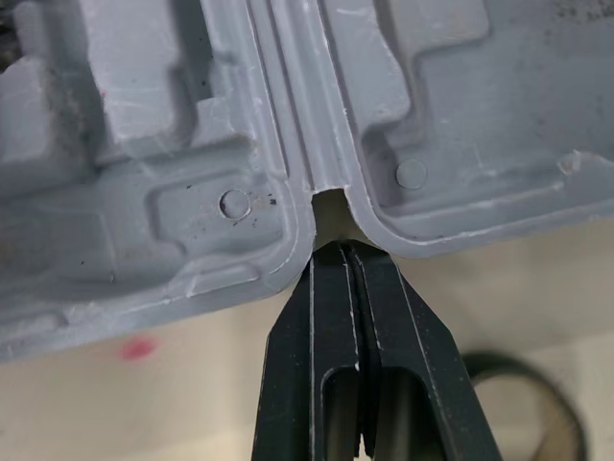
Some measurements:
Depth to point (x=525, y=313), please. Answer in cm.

approx. 10.5 centimetres

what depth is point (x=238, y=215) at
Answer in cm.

approx. 9.7 centimetres

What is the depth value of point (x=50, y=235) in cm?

approx. 9.6 centimetres

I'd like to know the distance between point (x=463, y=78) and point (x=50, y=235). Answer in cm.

approx. 11.5 centimetres

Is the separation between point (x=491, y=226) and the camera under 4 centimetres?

no

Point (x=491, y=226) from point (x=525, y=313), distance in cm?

approx. 4.0 centimetres

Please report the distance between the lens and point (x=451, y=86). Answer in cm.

approx. 9.8 centimetres

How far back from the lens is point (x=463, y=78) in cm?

approx. 9.8 centimetres

